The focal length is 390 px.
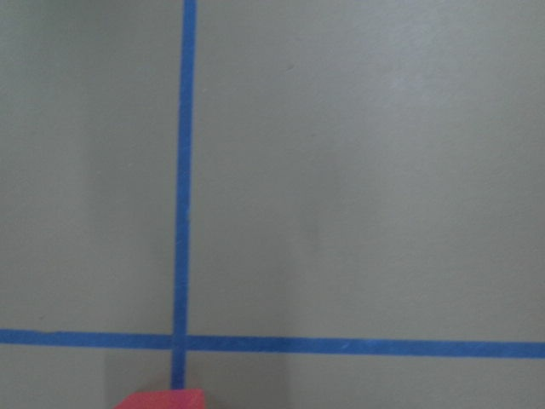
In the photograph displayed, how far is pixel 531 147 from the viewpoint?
10.07 inches

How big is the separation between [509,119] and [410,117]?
0.209 feet

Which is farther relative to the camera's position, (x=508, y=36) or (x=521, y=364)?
(x=508, y=36)

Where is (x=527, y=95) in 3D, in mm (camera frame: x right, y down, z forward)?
(169, -72, 259)

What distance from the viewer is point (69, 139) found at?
0.286 meters

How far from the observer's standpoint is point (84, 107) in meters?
0.287

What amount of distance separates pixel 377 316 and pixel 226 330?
99mm

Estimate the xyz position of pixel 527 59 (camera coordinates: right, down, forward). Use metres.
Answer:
(0.171, -0.096, 0.262)

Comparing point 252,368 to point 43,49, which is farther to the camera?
point 43,49

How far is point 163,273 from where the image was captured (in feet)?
0.885

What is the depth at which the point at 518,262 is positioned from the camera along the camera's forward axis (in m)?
0.250

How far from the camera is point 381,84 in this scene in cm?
26.9

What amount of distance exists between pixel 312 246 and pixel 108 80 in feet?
0.626

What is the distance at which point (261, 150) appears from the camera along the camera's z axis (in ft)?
0.893

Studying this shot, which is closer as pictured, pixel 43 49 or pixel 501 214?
pixel 501 214

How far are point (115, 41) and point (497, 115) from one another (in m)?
0.274

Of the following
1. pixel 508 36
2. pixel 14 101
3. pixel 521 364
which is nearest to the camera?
pixel 521 364

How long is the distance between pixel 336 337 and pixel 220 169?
0.137m

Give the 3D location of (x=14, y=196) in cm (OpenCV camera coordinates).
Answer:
(-18.8, -0.5, 28.5)

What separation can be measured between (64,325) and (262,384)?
0.470ft

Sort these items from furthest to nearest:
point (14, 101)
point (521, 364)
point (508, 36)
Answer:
point (14, 101) → point (508, 36) → point (521, 364)

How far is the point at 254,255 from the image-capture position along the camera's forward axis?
0.870ft

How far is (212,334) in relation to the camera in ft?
0.861
